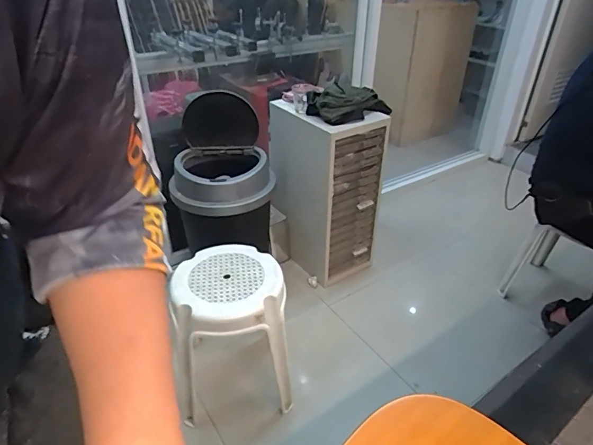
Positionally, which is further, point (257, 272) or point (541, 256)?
point (541, 256)

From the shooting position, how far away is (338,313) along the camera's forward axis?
69.77 inches

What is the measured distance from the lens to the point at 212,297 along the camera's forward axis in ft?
3.754

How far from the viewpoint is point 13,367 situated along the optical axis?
42.1 centimetres

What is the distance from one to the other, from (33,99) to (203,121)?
55.84 inches

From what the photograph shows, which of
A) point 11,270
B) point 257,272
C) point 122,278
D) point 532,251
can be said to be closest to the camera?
point 122,278

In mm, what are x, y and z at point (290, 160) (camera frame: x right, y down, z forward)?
(-23, -251, 1715)

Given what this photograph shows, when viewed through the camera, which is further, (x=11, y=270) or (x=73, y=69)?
(x=11, y=270)

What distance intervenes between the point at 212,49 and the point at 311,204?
799 mm

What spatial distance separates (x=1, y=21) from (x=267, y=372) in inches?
51.84

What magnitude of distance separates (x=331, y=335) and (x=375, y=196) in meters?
0.603

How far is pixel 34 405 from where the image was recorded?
0.489m

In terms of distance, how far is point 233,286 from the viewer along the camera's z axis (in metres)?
1.180

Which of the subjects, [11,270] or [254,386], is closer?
[11,270]

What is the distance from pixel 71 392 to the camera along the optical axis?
539 mm

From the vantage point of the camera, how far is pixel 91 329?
31.2 centimetres

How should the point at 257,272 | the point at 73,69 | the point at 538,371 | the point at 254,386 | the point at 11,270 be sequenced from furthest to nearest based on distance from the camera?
the point at 254,386 → the point at 257,272 → the point at 538,371 → the point at 11,270 → the point at 73,69

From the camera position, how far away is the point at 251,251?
1.301m

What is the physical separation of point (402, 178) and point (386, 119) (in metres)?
1.149

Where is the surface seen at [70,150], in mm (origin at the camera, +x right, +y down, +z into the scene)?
(-136, -44, 254)

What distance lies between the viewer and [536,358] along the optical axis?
0.584 meters

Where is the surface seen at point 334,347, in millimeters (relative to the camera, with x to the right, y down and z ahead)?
(147, 486, 1639)

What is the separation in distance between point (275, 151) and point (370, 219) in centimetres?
50.1
